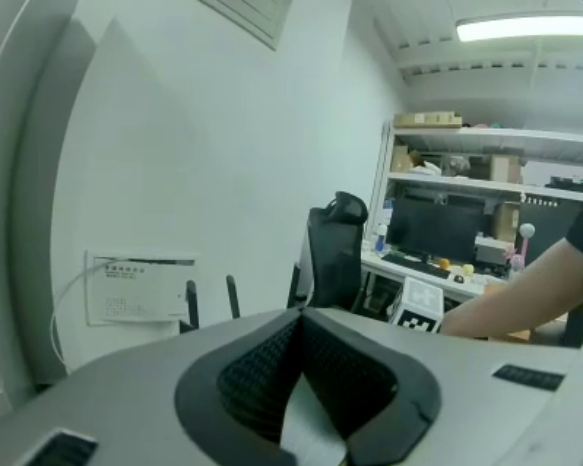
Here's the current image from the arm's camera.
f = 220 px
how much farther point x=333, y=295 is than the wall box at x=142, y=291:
579 mm
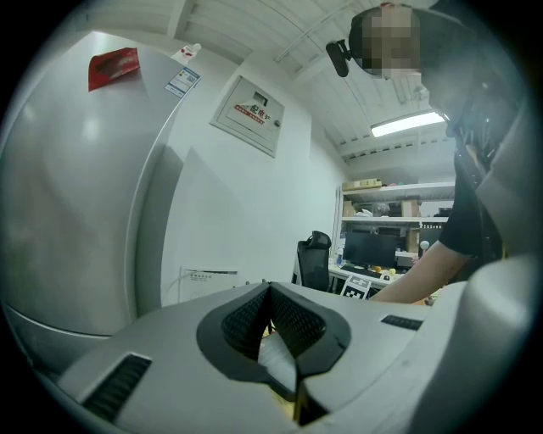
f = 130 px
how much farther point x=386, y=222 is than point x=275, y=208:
598 mm
